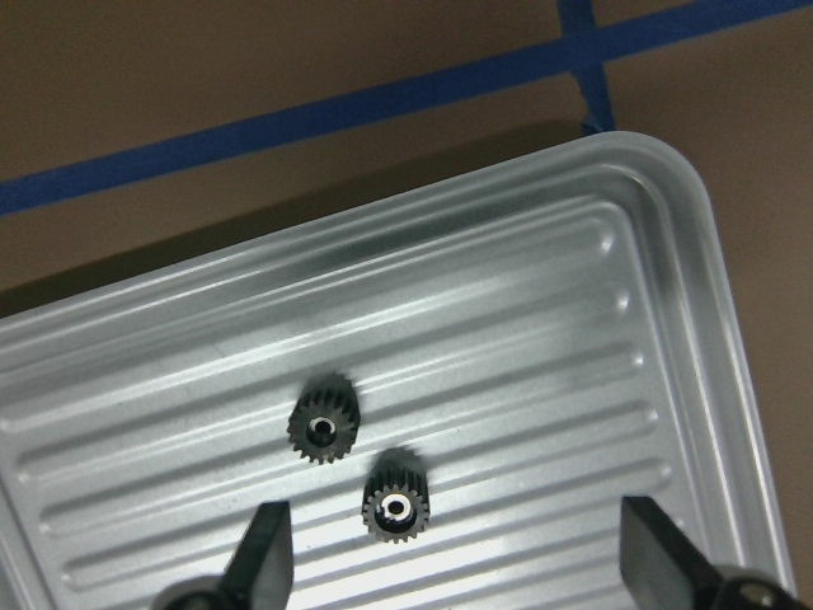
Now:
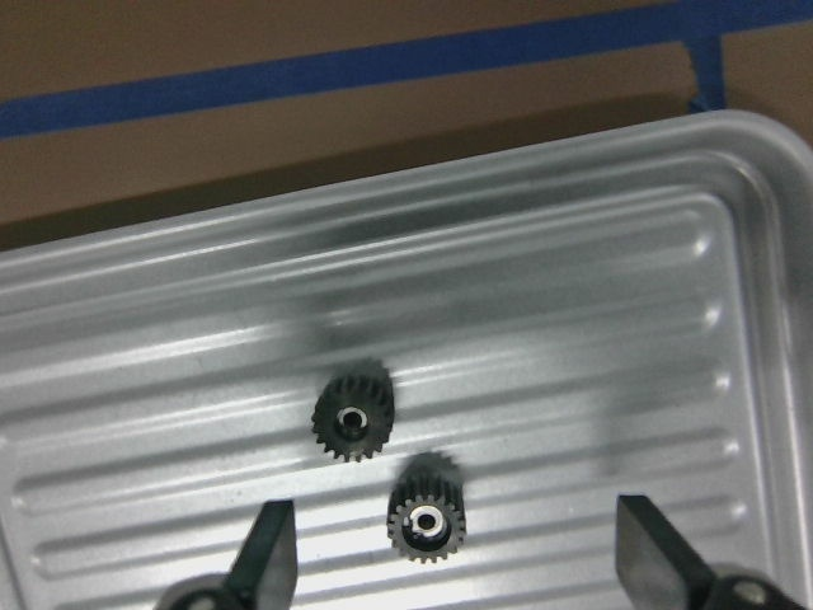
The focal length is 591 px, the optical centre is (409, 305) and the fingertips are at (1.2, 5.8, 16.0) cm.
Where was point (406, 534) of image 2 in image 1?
[379, 520]
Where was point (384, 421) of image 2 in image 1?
[348, 426]
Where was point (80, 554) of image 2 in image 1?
[103, 567]
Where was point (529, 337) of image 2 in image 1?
[467, 340]
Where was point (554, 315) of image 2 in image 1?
[486, 319]
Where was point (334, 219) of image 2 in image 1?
[291, 256]
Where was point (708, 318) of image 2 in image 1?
[619, 307]
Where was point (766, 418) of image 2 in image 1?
[680, 388]
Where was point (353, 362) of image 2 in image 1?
[320, 377]
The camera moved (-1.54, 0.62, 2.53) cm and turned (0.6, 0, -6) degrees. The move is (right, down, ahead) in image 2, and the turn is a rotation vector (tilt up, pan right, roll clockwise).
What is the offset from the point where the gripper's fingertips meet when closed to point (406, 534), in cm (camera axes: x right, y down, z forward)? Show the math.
Same point in image 1: (379, 520)
Lens distortion: small
With the camera's turn undone = (379, 520) rotated by (-0.6, 0, 6) degrees = (356, 523)
Shift in x = 356 - 406 = -50 px
Pixels from centre = 356 - 409 = -53 px
Depth = (focal length · move right - pixels from centre · move ahead) / shift = (591 · (-1.54) - (-53) · 2.53) / (-50) = (-910.14 - (-134.09)) / (-50) = -776.05 / (-50) = 15.5 cm
Right of the camera = (x - centre x) · depth / focal length = (406 - 409) · 15.5 / 591 = -0.1 cm
Down from the camera = (y - centre y) · depth / focal length = (534 - 305) · 15.5 / 591 = 6.0 cm
Offset = (right, down, depth) - fingertips = (-0.1, 6.0, 15.5) - (1.2, 5.8, 16.0) = (-1.3, 0.2, -0.5) cm
Would closing now pinch that exact spot? yes
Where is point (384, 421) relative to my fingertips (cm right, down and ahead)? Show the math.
Same point in image 1: (348, 426)
Lens distortion: small
With the camera's turn undone = (348, 426) rotated by (-0.6, 0, 6) degrees = (335, 425)
Shift in x = 335 - 384 = -49 px
Pixels from centre = 335 - 409 = -74 px
Depth = (focal length · move right - pixels from centre · move ahead) / shift = (591 · (-1.54) - (-74) · 2.53) / (-49) = (-910.14 - (-187.22)) / (-49) = -722.92 / (-49) = 14.8 cm
Right of the camera = (x - centre x) · depth / focal length = (384 - 409) · 14.8 / 591 = -0.6 cm
Down from the camera = (y - centre y) · depth / focal length = (421 - 305) · 14.8 / 591 = 2.9 cm
Offset = (right, down, depth) - fingertips = (-0.6, 2.9, 14.8) - (1.2, 5.8, 16.0) = (-1.8, -2.9, -1.2) cm
Would closing now pinch that exact spot? no
